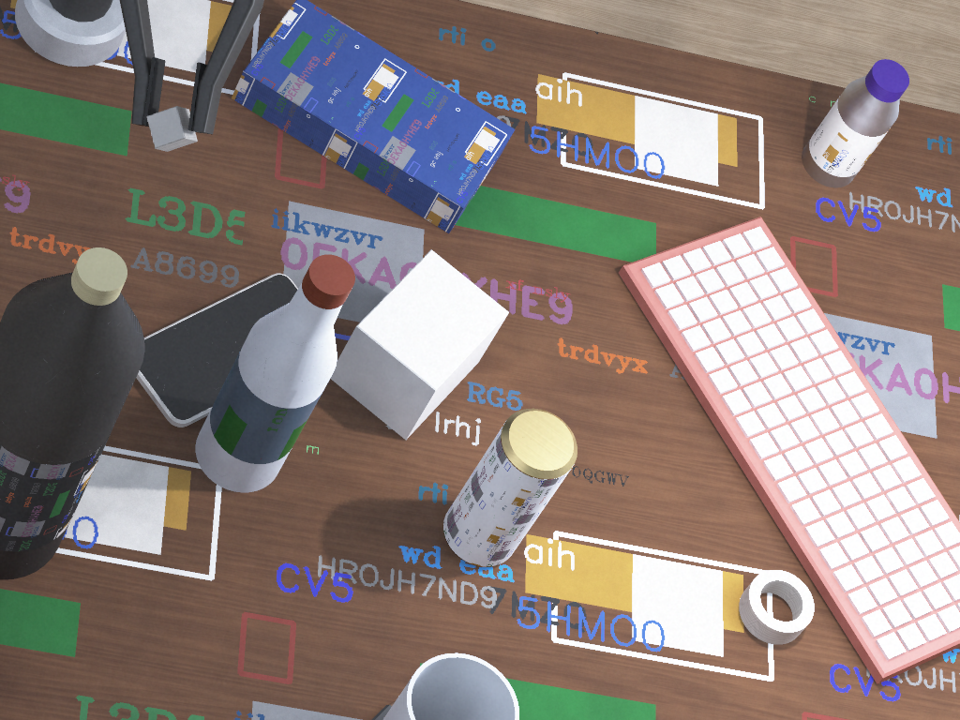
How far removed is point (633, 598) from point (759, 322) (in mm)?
256

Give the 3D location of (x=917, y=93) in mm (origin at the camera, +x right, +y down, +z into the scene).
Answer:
(498, -304, 3910)

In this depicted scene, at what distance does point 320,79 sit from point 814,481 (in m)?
0.457

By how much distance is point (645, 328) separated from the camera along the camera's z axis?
8.187 feet

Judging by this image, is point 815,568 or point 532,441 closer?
point 532,441

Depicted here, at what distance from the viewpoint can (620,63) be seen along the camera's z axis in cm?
261.8

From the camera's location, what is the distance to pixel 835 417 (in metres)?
2.490

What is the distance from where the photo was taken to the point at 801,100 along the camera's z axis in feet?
8.715

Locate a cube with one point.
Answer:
(171, 128)

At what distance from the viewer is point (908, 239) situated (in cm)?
261.8

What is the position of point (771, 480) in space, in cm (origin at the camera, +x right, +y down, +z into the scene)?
(20.7, 8.6, 244.3)

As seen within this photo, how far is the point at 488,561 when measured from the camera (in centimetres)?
233.4

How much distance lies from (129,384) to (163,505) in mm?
247

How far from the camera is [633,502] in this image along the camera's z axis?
2.413 m

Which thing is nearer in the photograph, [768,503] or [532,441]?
[532,441]

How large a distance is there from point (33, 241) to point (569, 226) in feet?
1.327

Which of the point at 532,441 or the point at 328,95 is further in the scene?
the point at 328,95

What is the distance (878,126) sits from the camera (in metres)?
2.555
